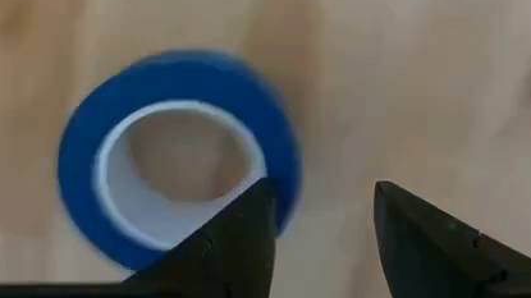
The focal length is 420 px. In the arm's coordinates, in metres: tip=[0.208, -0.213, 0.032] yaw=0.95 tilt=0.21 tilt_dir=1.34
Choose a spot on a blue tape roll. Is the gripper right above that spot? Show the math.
Blue tape roll: pixel (178, 152)
Where the gripper would land: (298, 155)
Error right in the picture ≈ -0.040 m
Error up in the picture ≈ 0.003 m
Picture right, in the arm's axes = (cos(yaw), sin(yaw)) = (cos(0.95), sin(0.95)) = (0.582, 0.813)
Picture up, in the arm's axes = (-sin(yaw), cos(yaw)) = (-0.813, 0.582)
Move = error right × picture right + error up × picture up = -0.040 × (0.582, 0.813) + 0.003 × (-0.813, 0.582) = (-0.026, -0.031) m
New position = tip + move = (0.208, -0.213) + (-0.026, -0.031) = (0.182, -0.244) m
Length of the move = √((-0.026)² + (-0.031)²) = 0.040 m
Lined up (within 0.02 m)? 0.040 ≥ 0.02, so no
